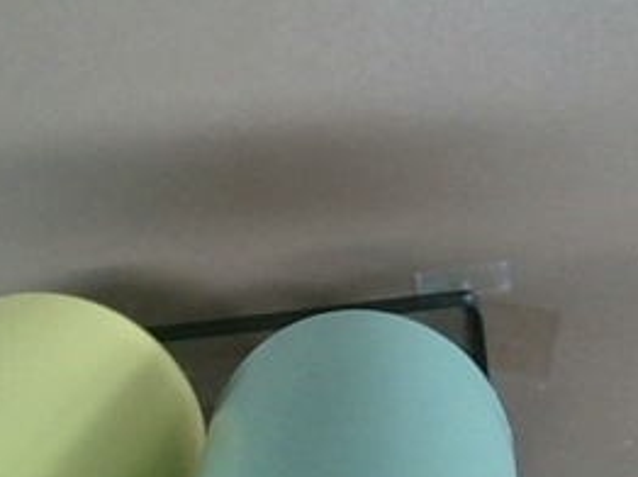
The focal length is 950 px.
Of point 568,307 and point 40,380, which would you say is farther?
point 568,307

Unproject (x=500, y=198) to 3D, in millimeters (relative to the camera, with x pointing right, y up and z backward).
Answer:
(57, 13, -293)

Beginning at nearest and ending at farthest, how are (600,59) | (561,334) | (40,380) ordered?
(40,380) < (600,59) < (561,334)

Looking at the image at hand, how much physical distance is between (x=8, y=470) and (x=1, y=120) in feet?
0.511

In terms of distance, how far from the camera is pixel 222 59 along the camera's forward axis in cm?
29.0

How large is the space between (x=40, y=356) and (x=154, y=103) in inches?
4.59

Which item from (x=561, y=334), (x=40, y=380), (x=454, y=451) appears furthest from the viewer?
(x=561, y=334)

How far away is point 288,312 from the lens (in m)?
0.304

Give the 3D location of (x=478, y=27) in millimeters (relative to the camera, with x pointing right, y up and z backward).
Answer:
(48, 63, -282)

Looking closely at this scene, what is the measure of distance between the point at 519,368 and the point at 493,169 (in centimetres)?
6.7

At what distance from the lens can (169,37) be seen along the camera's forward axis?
290 mm

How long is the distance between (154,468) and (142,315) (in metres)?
0.112

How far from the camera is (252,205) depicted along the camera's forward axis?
0.299 metres

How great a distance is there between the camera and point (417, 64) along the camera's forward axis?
0.937 ft

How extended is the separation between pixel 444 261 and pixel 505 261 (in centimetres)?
1.9

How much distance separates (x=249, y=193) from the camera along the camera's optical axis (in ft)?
0.979

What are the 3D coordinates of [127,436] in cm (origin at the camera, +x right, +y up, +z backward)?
(-3.9, -4.1, -19.8)

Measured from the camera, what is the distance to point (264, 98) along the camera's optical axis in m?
0.292

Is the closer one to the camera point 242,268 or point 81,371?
point 81,371

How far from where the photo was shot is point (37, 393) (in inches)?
7.45

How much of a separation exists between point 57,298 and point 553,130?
0.155 meters

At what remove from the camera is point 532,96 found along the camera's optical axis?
0.285 metres

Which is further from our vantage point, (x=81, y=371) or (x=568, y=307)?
(x=568, y=307)
